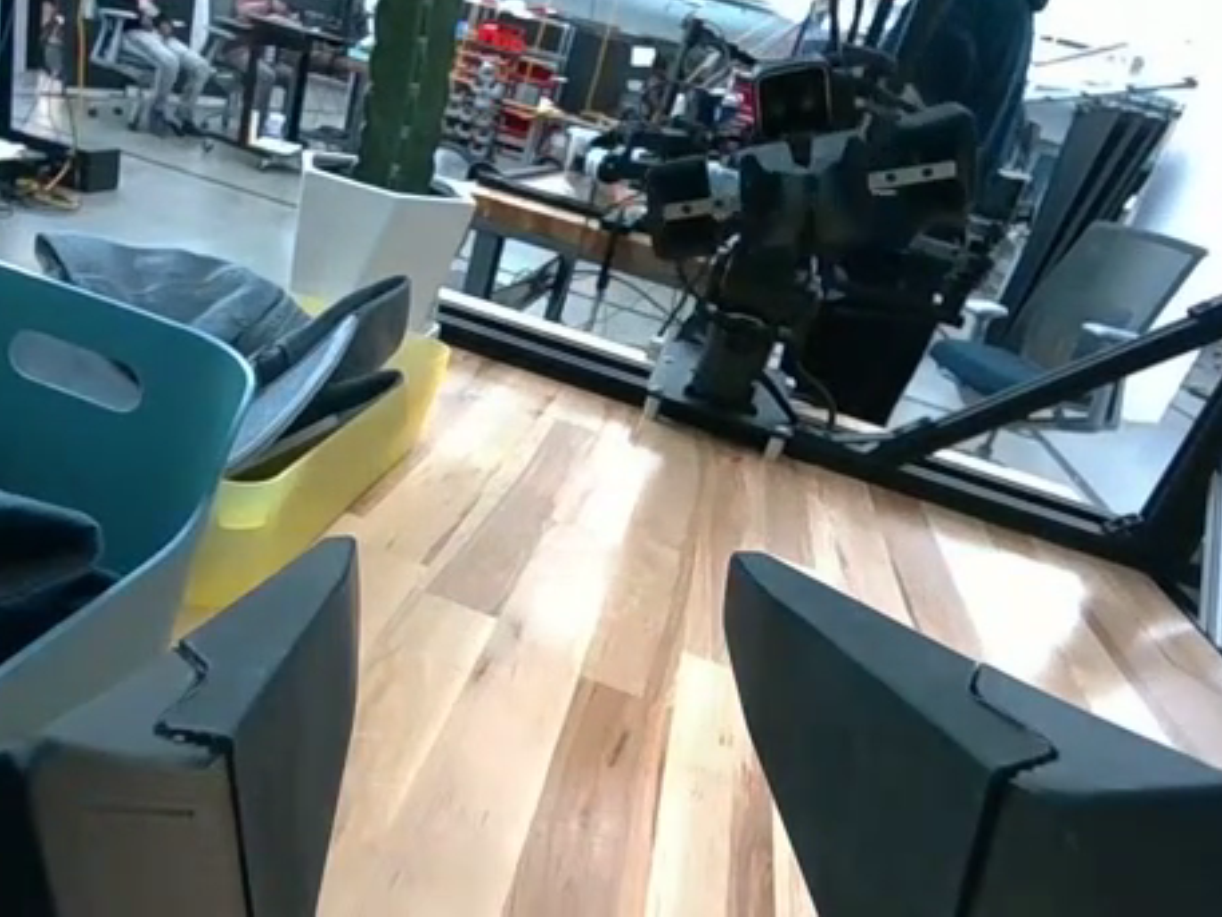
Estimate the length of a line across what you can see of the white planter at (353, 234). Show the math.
Real span ≈ 12.1 cm
Endpoints: (298, 217), (450, 265)
Apparent span = √((450 − 298)² + (265 − 217)²) = 159 px
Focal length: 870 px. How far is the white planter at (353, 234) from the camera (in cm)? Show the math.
Depth = focal length × real span / apparent span = 870 × 12.1 / 159 = 66.2 cm
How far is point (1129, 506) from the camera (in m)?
0.735
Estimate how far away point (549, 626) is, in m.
0.429
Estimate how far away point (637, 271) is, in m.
1.864
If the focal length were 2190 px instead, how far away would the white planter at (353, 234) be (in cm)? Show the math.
Depth = focal length × real span / apparent span = 2190 × 12.1 / 159 = 166.7 cm
